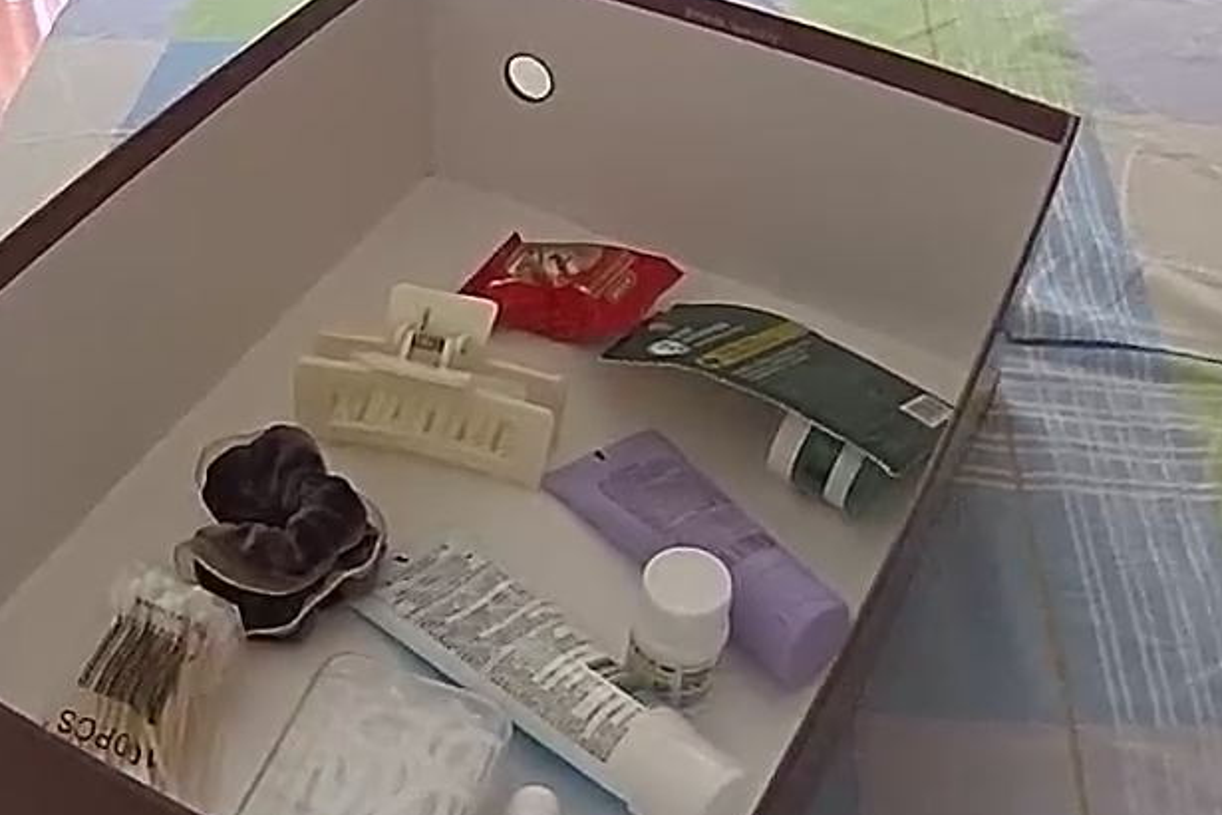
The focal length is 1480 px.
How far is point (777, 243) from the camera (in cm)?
53.3
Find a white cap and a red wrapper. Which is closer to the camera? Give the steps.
White cap: pixel (686, 591), depth ≈ 39.8 cm
Red wrapper: pixel (555, 287), depth ≈ 51.7 cm
Depths: 39.8 < 51.7
Answer: white cap
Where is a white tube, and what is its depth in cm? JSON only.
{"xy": [444, 601], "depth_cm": 44.6}
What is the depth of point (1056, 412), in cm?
51.1
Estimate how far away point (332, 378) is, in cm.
47.8
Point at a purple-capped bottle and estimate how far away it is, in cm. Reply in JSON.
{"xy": [642, 493], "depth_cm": 46.7}
